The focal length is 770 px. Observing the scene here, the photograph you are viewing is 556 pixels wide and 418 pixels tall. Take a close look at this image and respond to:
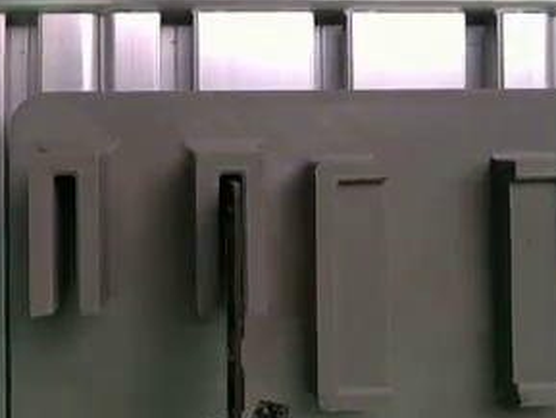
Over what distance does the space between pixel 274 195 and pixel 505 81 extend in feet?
0.223

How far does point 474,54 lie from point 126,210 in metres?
0.099

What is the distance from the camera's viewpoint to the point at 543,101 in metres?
0.199

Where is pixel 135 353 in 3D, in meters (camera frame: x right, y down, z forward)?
(-0.035, 0.035, 0.189)

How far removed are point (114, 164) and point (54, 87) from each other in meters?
0.025

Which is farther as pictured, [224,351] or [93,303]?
[224,351]

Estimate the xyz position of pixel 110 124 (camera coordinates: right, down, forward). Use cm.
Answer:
(-4.1, -2.1, 18.3)

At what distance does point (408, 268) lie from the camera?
0.197 meters

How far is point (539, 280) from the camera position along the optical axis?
0.192 m

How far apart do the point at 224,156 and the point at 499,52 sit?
0.081 metres

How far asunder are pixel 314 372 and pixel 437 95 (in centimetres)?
7.4

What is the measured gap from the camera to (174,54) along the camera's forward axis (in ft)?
0.627

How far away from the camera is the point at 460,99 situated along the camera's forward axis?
195mm

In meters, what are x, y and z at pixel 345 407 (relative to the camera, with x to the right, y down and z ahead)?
(0.015, 0.046, 0.186)

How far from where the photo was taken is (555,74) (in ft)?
0.674

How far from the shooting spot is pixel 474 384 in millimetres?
202

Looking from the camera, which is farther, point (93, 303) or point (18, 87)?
point (18, 87)

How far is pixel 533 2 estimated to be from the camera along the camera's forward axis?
0.668 ft

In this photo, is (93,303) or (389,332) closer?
(93,303)

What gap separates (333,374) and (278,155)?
53 millimetres

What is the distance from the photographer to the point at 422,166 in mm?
195
